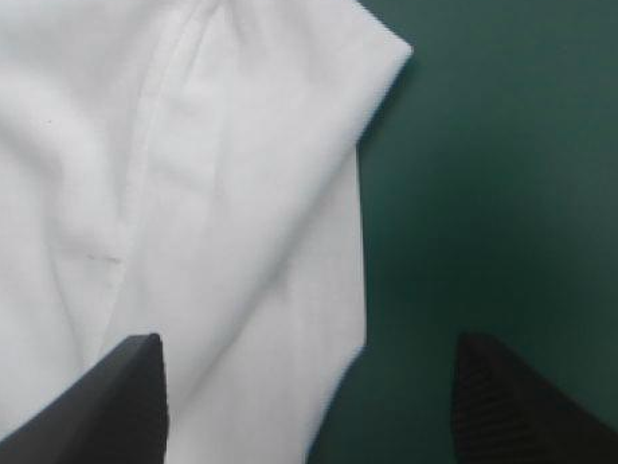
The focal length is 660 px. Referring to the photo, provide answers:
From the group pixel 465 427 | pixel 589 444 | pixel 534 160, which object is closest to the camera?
pixel 589 444

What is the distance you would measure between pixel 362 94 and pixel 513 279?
0.230 ft

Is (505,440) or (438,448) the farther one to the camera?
(438,448)

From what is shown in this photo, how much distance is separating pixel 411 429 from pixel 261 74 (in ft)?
0.390

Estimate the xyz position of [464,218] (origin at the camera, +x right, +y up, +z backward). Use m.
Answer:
(0.045, 0.004, -0.196)

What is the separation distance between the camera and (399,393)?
206 mm

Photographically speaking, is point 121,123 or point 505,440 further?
point 121,123

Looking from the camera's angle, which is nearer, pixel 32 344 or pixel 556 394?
pixel 556 394

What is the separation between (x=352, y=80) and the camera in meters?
0.201

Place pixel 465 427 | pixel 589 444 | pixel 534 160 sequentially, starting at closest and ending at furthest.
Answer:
pixel 589 444
pixel 465 427
pixel 534 160

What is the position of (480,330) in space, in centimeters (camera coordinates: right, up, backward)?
(5.0, -2.9, -19.8)

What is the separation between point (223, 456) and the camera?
21.9cm

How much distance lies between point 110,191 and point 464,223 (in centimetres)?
11.5

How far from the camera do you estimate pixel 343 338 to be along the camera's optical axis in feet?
0.678

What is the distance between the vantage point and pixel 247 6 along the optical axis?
206 millimetres

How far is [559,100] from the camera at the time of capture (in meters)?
0.187

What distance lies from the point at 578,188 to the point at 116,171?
143mm

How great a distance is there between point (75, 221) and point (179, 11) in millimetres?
78

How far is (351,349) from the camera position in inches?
8.13

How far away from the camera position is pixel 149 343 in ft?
0.371

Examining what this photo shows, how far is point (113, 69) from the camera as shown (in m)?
0.217

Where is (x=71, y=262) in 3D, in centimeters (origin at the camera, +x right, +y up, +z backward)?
(-8.1, -1.0, -22.6)

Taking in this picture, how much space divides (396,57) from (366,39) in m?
0.011
